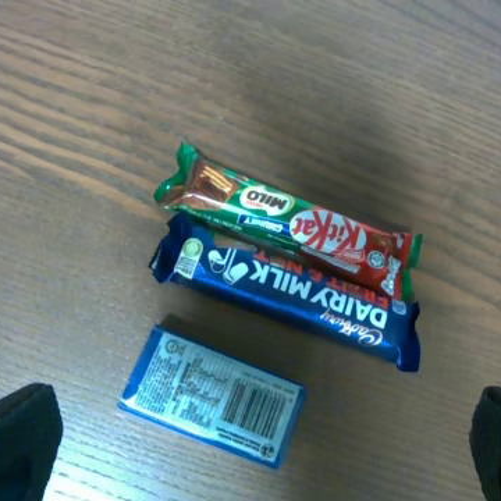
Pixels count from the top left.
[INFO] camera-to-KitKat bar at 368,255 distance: 231 mm
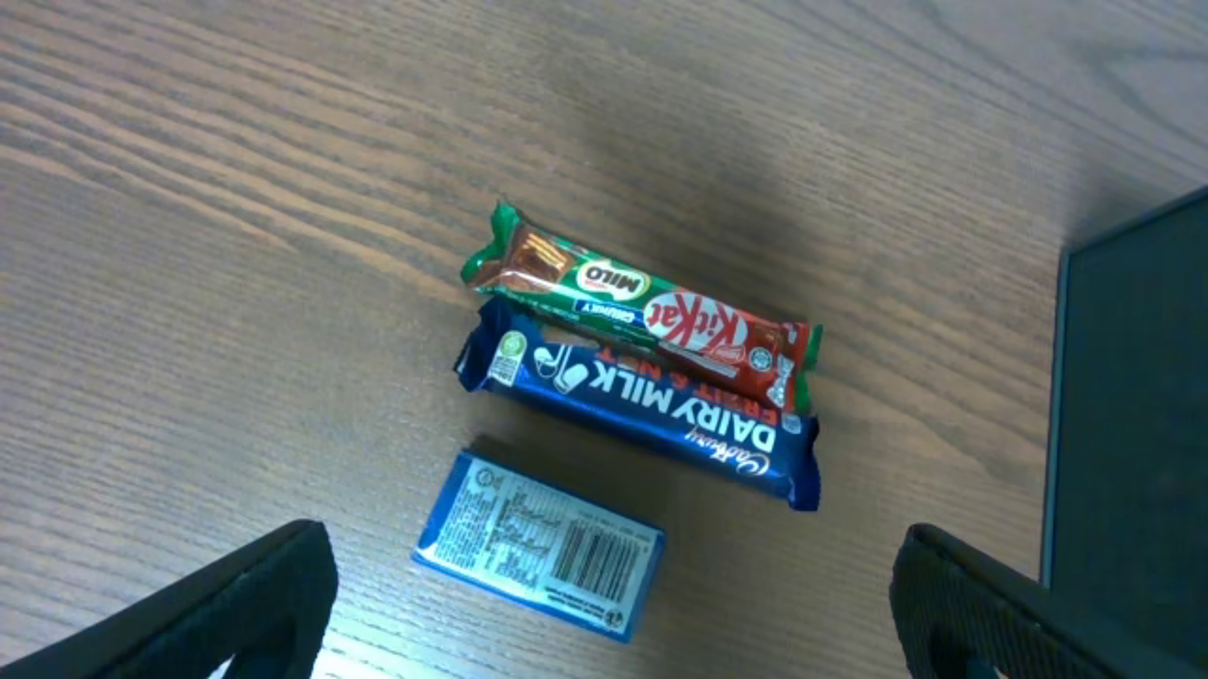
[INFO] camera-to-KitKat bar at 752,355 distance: 233 mm
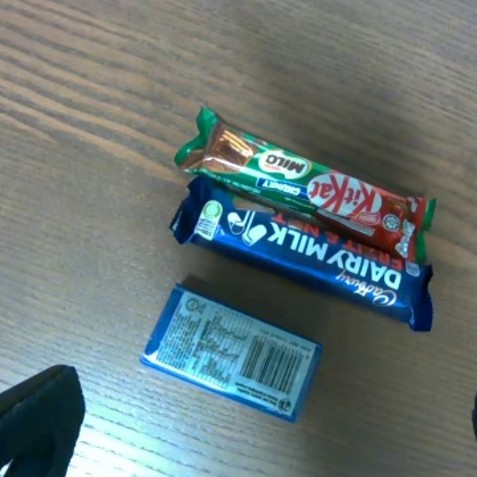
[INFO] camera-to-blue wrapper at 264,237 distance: 218 mm
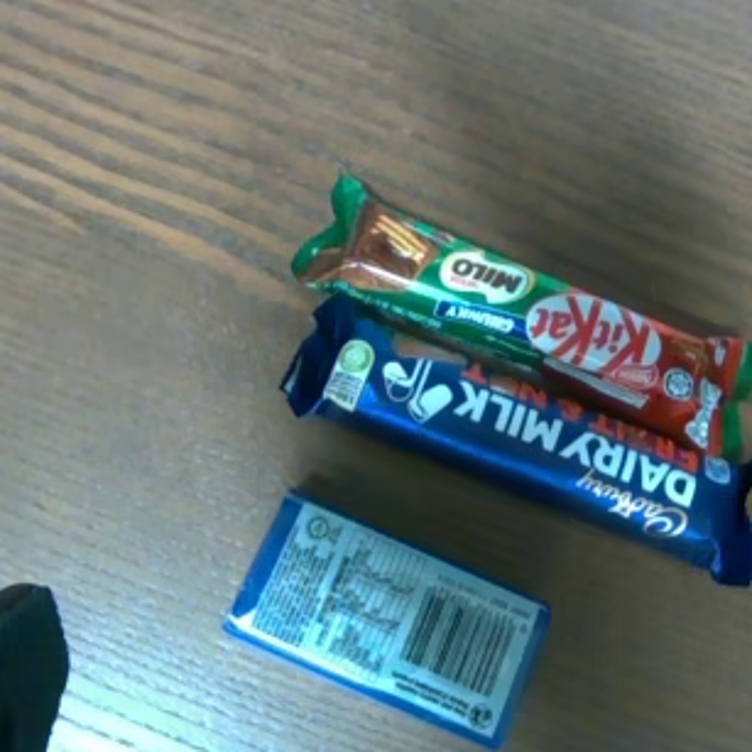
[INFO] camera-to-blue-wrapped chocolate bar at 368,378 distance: 223 mm
